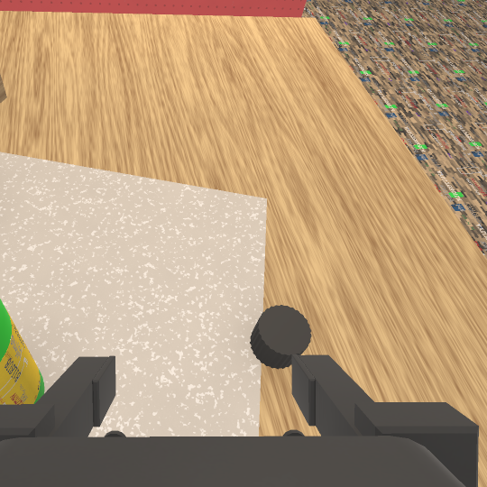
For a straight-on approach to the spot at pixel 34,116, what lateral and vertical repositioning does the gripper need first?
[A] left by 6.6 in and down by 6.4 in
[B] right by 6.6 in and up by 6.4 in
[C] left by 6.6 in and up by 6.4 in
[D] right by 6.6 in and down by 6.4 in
[C] left by 6.6 in and up by 6.4 in
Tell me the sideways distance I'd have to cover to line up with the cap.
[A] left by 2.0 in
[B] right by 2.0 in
[B] right by 2.0 in
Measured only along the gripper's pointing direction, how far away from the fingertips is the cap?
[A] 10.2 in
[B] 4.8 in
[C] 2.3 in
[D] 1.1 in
[B] 4.8 in
